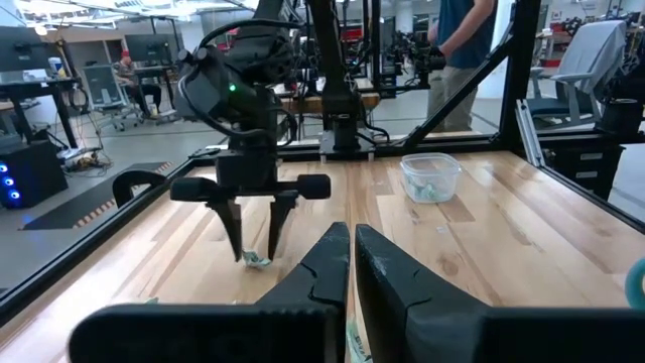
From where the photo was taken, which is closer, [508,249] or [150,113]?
[508,249]

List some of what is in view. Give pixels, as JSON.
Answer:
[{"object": "person", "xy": [464, 40]}]

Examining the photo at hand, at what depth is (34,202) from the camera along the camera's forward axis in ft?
8.790

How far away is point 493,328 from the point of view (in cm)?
3.6

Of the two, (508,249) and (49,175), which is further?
(49,175)

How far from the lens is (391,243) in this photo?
0.088 m

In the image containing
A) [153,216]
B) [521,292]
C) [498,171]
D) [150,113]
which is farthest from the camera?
[150,113]

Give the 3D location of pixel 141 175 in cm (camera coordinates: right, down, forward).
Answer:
(-36.6, -1.8, 64.6)

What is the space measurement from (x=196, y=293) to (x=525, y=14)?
0.747 m

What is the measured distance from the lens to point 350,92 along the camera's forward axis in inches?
26.53

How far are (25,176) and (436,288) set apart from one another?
354.6 cm

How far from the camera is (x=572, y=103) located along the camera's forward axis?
206.1cm

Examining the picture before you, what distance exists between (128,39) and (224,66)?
15.398 feet

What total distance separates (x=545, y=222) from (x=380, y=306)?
0.468 metres

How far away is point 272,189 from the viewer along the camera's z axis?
388 millimetres

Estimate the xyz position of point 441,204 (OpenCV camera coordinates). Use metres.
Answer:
(0.184, 0.031, 0.514)

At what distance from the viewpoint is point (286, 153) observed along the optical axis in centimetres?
76.0

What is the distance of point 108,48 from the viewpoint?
3.904 m
